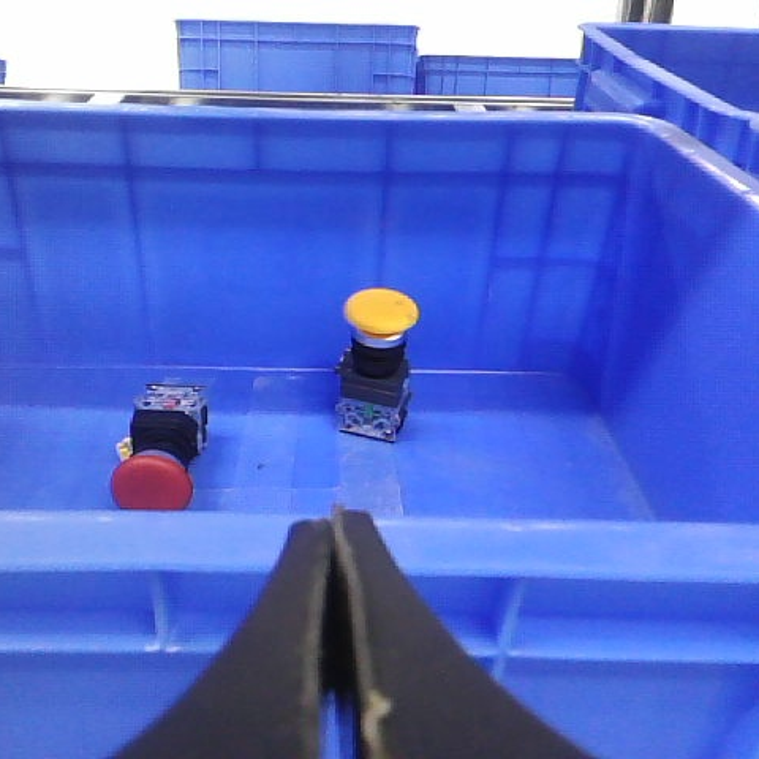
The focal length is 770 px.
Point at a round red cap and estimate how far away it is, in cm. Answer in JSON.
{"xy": [155, 483], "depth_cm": 34.6}
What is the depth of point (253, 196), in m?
0.406
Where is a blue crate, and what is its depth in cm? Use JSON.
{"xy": [264, 56], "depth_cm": 112.1}
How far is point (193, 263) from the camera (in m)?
0.425
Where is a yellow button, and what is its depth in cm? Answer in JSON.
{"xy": [380, 312], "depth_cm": 37.8}
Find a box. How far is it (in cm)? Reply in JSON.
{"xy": [661, 75], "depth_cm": 49.4}
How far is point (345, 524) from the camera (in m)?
0.109
